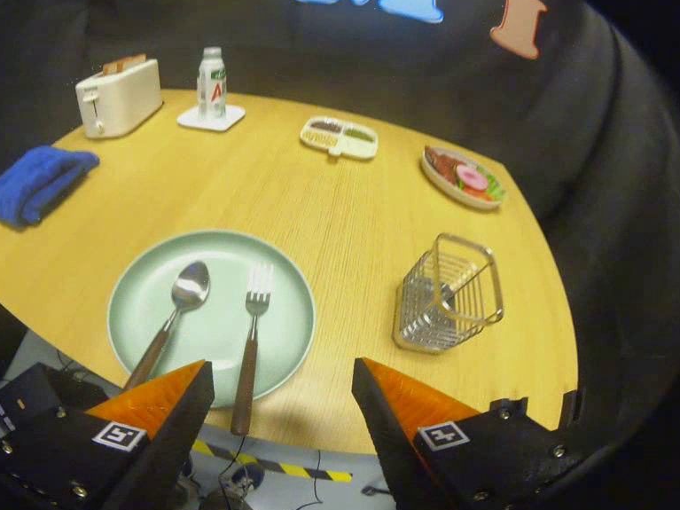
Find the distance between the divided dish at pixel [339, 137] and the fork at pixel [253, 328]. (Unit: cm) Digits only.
46.8

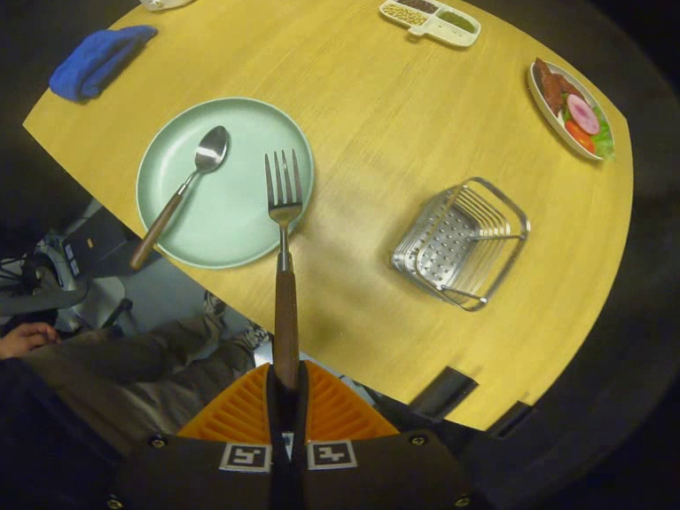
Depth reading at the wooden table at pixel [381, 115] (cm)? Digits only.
31.0

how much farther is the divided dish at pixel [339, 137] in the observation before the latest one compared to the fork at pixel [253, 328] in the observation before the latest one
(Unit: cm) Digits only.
29.2

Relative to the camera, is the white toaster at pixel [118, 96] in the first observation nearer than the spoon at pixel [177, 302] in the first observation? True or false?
False.

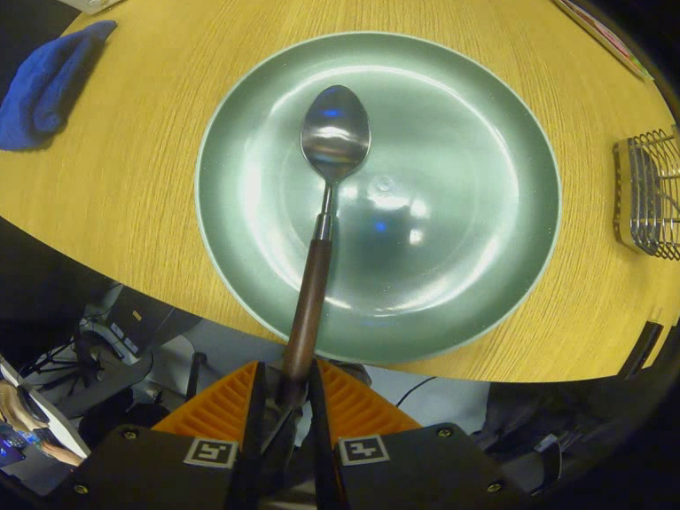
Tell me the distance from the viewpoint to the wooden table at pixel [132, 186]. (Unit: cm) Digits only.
18.1

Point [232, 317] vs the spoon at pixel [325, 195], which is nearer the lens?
spoon at pixel [325, 195]

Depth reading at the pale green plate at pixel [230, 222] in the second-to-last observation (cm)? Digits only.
30.2

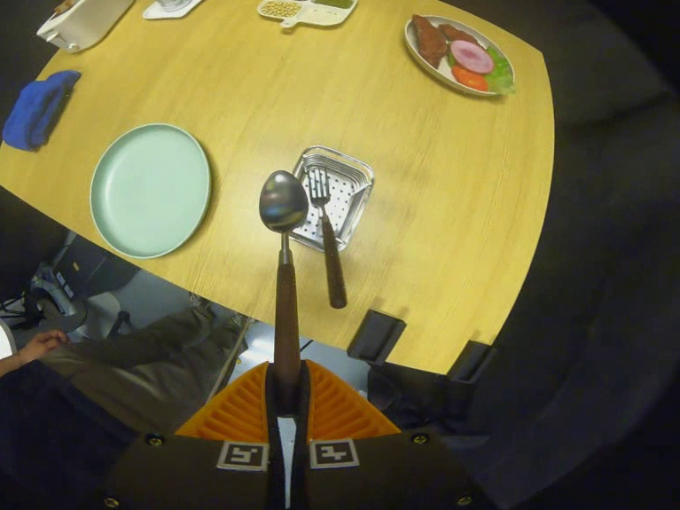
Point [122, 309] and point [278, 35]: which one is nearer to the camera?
point [278, 35]

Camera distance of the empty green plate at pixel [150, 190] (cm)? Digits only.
34.0

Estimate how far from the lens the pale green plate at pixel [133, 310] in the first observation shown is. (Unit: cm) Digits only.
23.2

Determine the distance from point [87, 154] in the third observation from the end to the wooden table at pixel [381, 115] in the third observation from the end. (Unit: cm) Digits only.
43.2

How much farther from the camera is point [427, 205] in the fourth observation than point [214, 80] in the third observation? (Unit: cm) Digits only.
20.5

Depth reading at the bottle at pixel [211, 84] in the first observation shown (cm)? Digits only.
43.7

